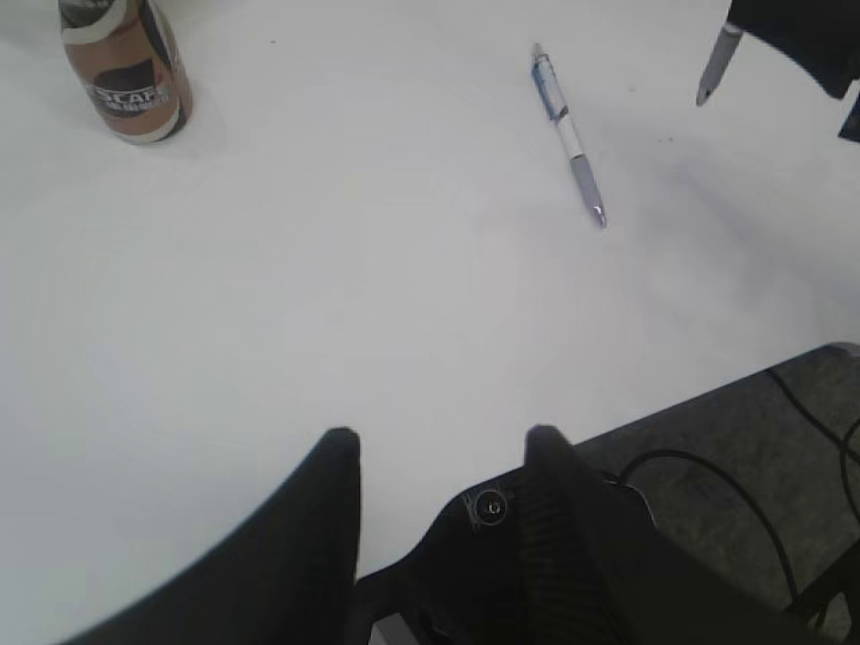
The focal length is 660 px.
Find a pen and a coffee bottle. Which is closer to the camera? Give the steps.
Pen: at (542, 67), depth: about 48.7 cm
Coffee bottle: at (121, 43), depth: about 33.5 cm
Depths: 33.5 < 48.7
Closer: coffee bottle
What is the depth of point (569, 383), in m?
0.442
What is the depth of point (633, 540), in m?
0.081
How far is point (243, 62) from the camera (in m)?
0.451
